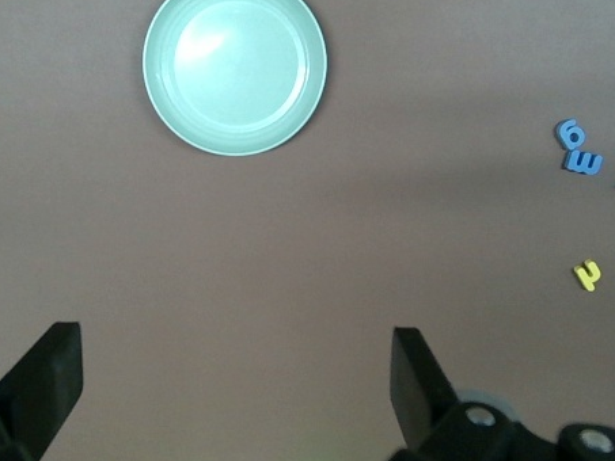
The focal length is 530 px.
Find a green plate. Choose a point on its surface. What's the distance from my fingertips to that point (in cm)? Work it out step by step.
Where the fingertips would meet: at (238, 352), depth ~ 16.4 cm
Green plate: at (235, 58), depth ~ 58.7 cm
Forward = object depth - fingertip depth = 58.7 - 16.4 = 42.3 cm
Right of the fingertips ~ -3.0 cm
Down from the fingertips ~ -16.8 cm
Straight-line distance = sqrt(forward**2 + right**2 + down**2) = sqrt(42.3**2 + (-3.0)**2 + (-16.8)**2) = 45.6 cm
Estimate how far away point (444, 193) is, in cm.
61.8
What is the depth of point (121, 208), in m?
0.625
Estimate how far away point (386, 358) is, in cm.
65.5
